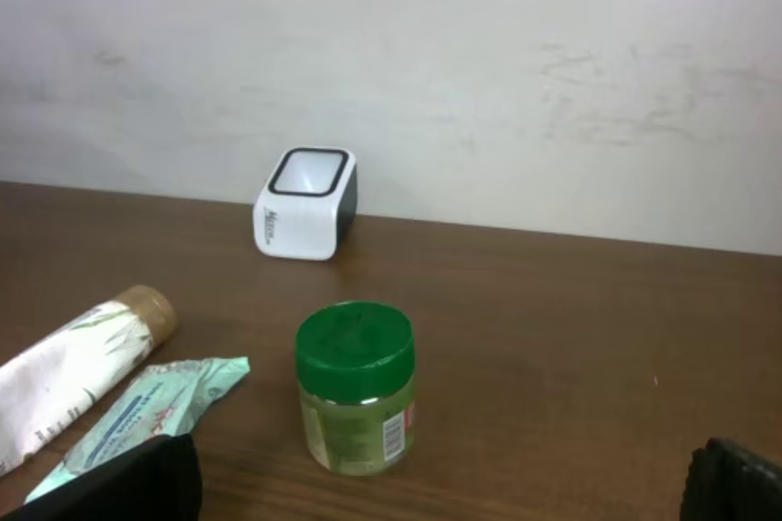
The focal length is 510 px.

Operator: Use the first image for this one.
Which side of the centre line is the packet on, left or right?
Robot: Left.
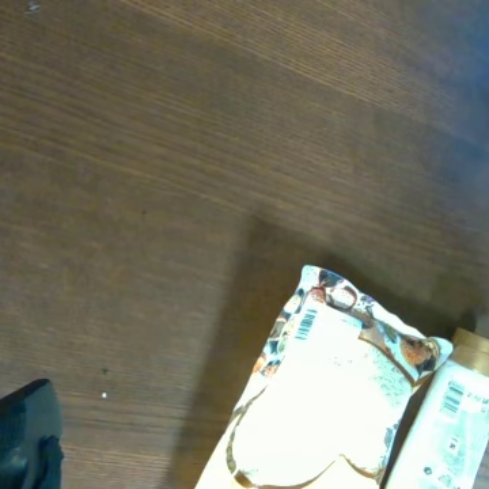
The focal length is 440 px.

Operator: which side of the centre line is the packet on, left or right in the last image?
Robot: Right.
